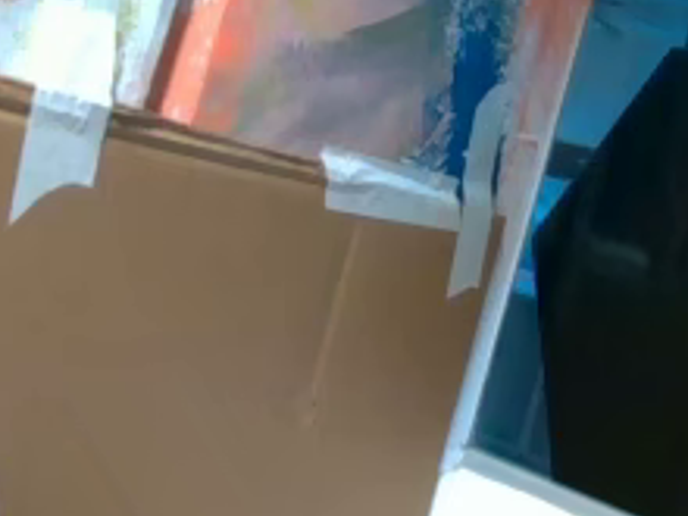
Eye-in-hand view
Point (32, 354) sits 60.6 centimetres from the camera.
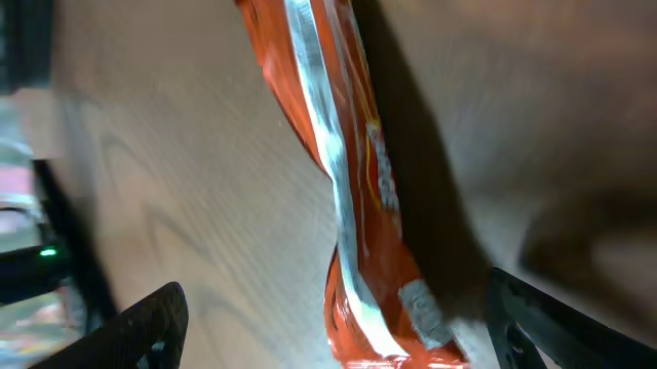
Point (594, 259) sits 9.0 centimetres from the camera.
